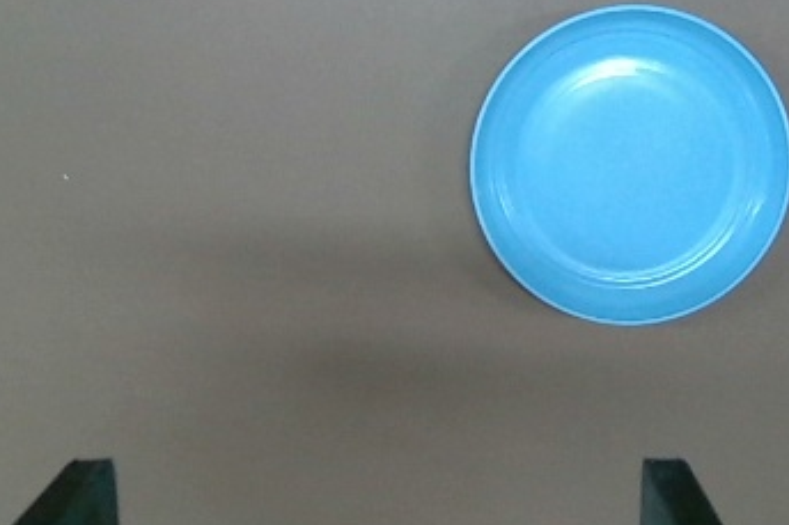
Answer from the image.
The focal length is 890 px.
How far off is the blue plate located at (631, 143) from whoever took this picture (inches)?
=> Approximately 22 inches
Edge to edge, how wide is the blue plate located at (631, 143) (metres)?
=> Approximately 0.20 metres
